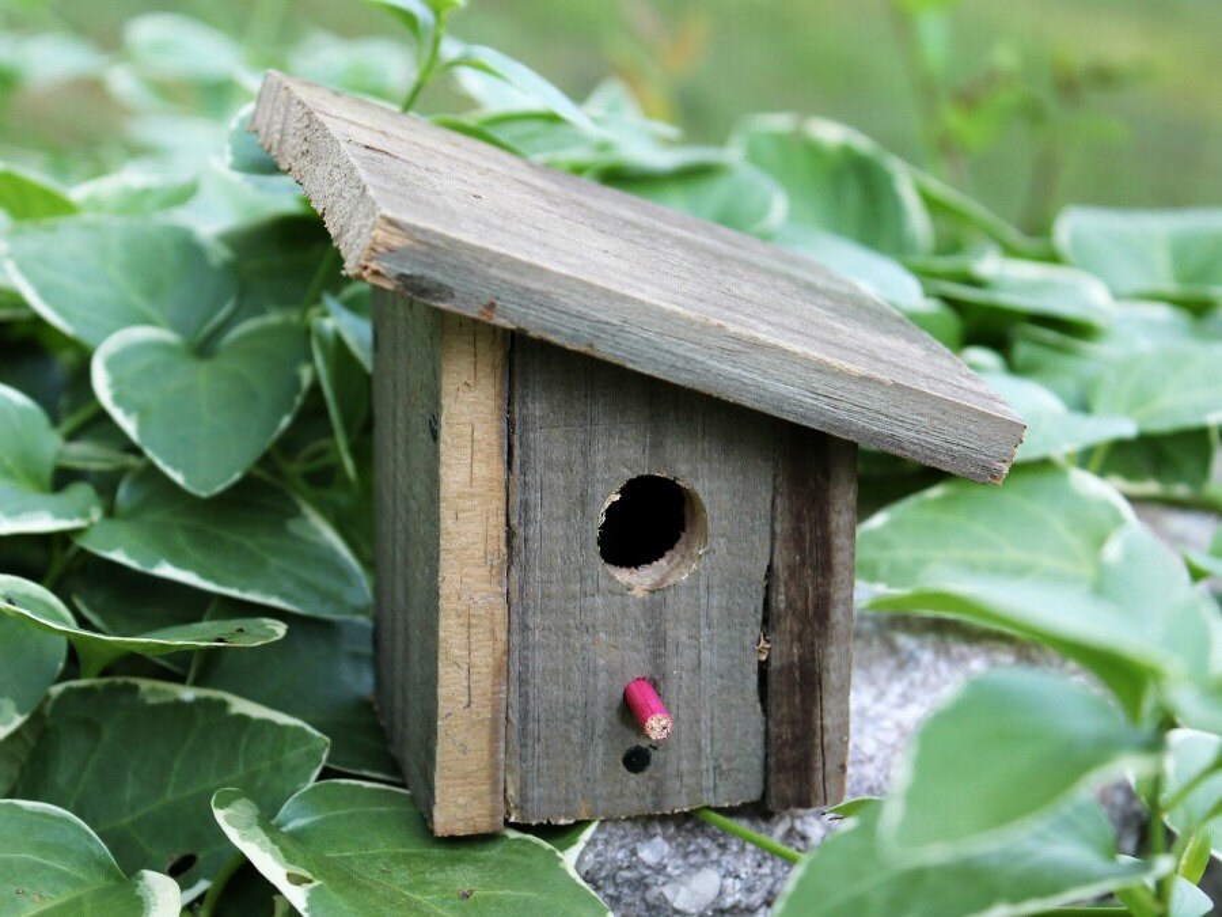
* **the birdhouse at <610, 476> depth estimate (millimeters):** 446
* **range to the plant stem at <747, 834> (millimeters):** 475
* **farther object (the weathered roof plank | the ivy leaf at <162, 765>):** ivy leaf
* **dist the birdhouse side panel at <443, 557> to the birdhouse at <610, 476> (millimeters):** 40
